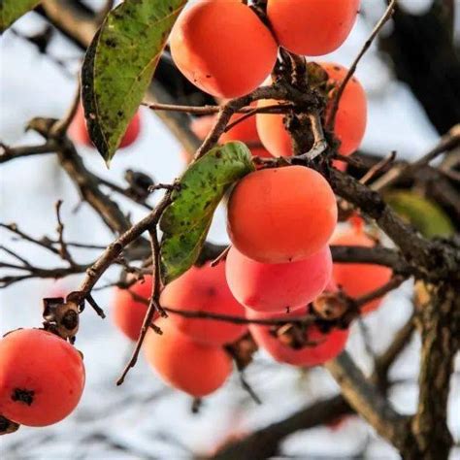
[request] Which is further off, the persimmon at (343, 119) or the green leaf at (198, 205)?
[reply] the persimmon
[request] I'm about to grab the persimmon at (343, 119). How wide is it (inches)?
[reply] approximately 2.6 in
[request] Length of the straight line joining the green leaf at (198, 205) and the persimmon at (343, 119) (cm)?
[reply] approximately 19.3 cm
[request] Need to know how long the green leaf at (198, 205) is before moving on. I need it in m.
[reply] approximately 0.081 m
